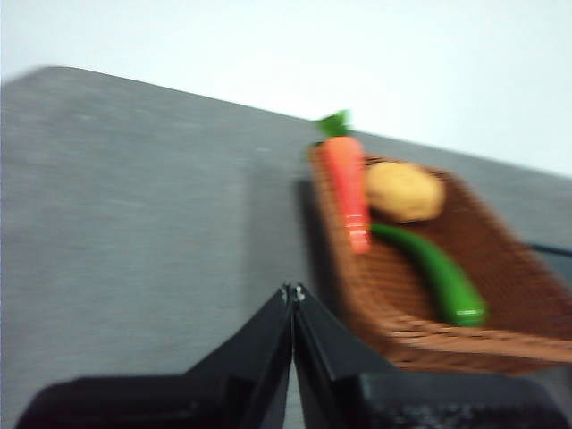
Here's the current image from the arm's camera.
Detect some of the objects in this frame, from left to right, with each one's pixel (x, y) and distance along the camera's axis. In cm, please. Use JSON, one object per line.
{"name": "orange carrot", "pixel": [343, 156], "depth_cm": 42.6}
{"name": "yellow potato", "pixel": [404, 192], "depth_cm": 42.8}
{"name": "brown tray", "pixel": [528, 327], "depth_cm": 33.6}

